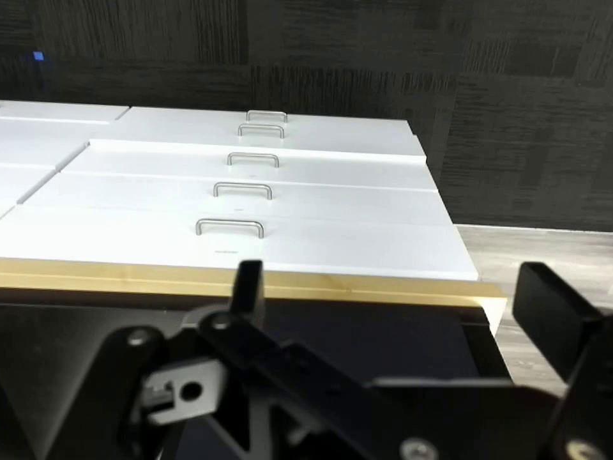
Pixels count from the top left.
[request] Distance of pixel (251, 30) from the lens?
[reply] ~1.38 meters.
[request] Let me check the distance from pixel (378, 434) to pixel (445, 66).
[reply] ~1.48 meters.
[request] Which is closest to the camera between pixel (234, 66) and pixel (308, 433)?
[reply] Pixel (308, 433).
